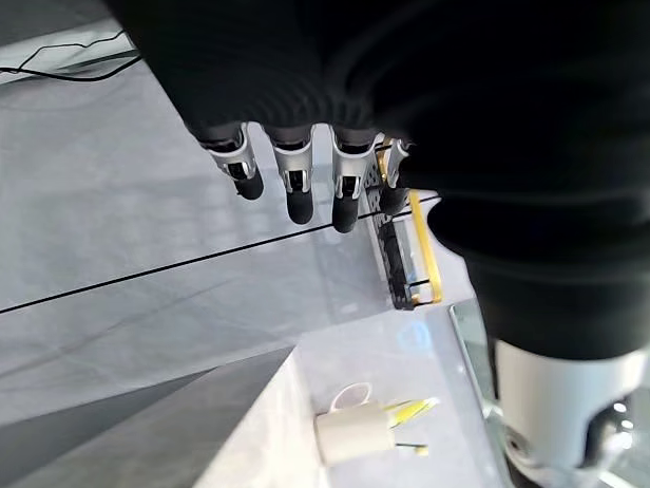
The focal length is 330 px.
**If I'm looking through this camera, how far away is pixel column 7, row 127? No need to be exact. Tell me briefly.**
Close to 0.62 m.

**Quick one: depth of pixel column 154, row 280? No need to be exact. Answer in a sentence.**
The camera is 0.59 m from pixel column 154, row 280.

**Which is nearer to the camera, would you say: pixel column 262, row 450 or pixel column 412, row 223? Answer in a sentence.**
It's pixel column 262, row 450.

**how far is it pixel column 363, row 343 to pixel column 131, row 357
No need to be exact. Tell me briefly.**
Best guess: 0.40 m.

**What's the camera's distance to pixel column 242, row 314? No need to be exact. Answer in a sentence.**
I'd estimate 0.58 m.

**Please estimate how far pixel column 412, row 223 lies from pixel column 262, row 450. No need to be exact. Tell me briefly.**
Around 0.39 m, point to point.

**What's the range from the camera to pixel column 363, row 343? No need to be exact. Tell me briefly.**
Somewhere near 0.58 m.

